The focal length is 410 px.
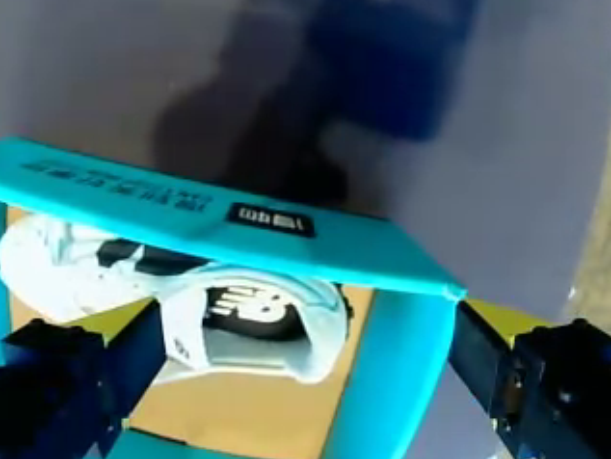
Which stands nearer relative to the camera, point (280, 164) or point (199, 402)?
point (280, 164)

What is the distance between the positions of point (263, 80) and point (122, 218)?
0.17 m

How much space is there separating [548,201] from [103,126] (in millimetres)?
422

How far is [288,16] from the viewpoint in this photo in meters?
0.29

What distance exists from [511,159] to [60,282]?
0.39 meters

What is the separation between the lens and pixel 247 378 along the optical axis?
0.37 meters

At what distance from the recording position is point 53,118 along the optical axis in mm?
304

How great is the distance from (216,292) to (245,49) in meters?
0.19

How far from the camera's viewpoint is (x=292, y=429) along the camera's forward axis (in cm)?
39.4

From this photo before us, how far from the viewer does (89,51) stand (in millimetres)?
291

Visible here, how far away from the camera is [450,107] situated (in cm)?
32.4

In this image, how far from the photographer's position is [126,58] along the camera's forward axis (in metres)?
0.29

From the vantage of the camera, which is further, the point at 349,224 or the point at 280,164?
the point at 280,164

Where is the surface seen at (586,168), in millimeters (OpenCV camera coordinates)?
(295, -49, 351)

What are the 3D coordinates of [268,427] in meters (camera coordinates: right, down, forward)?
(-0.038, 0.209, 0.392)

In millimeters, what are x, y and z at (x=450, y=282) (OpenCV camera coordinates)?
(79, 31, 215)

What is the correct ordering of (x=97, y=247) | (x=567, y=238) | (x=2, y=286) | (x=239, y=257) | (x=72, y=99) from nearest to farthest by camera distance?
(x=239, y=257)
(x=97, y=247)
(x=72, y=99)
(x=2, y=286)
(x=567, y=238)

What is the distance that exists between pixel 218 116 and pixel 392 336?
0.22 meters

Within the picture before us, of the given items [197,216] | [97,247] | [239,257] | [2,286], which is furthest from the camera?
[2,286]

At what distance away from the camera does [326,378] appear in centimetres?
38.2

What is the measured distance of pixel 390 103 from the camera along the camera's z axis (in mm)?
320

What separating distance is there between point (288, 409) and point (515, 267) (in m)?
0.27

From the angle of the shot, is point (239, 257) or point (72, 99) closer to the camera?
point (239, 257)
